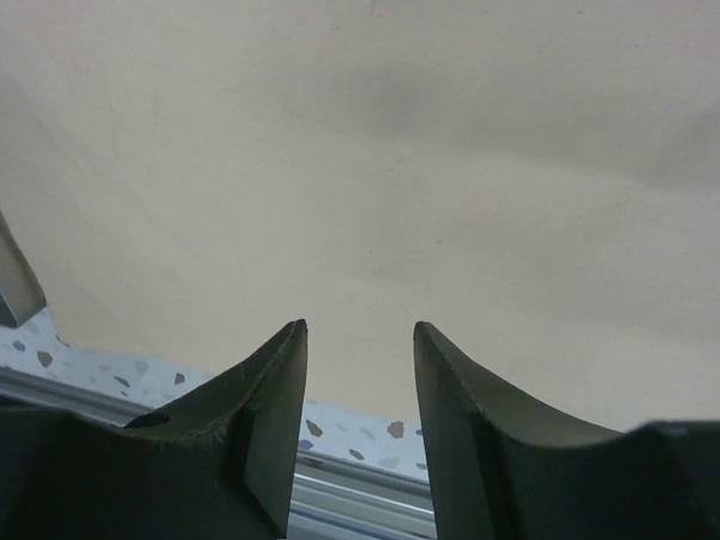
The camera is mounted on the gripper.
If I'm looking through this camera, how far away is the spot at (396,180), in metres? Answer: 0.218
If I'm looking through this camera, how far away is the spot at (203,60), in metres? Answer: 0.211
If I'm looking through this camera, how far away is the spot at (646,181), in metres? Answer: 0.187
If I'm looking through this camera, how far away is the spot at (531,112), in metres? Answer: 0.185
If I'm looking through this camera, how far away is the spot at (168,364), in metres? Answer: 0.363
